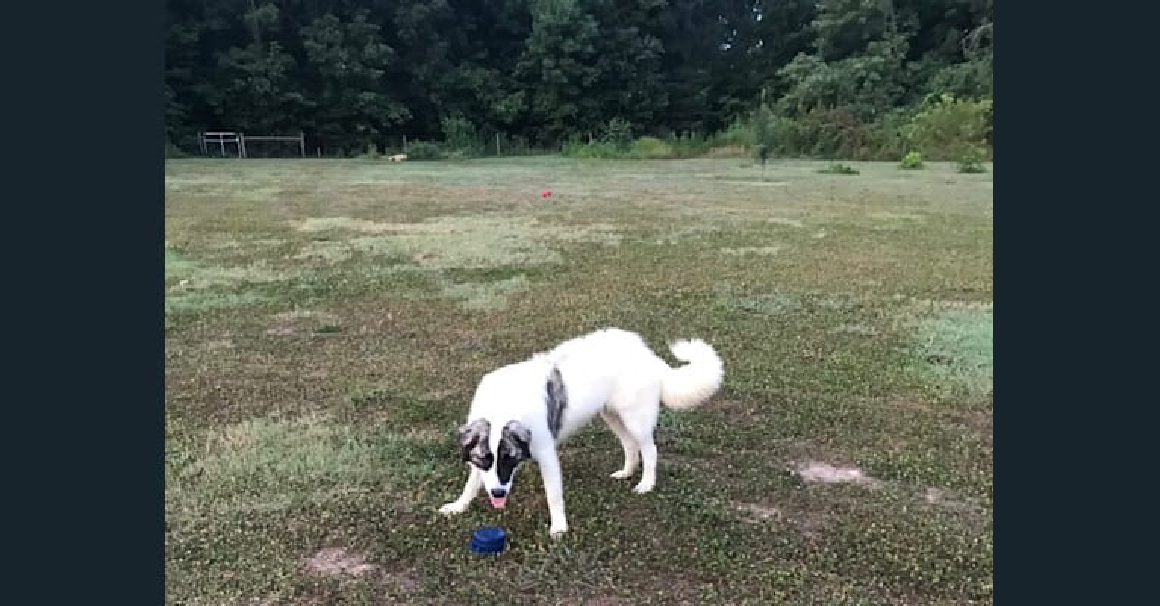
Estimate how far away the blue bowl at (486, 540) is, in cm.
337.1
